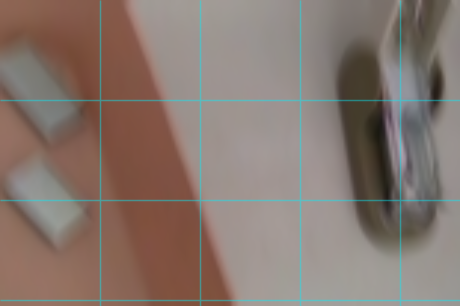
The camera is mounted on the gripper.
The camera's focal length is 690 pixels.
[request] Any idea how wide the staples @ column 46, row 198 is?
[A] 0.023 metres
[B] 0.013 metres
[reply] B
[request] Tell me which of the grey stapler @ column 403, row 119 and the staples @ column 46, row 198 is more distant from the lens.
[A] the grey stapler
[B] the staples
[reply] A
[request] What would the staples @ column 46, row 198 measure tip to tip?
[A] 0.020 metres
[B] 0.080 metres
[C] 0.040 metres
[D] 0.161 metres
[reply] A
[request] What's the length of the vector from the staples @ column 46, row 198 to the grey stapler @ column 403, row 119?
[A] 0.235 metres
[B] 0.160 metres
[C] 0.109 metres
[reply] C
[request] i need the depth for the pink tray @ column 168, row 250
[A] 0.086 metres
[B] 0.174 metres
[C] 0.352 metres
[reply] B
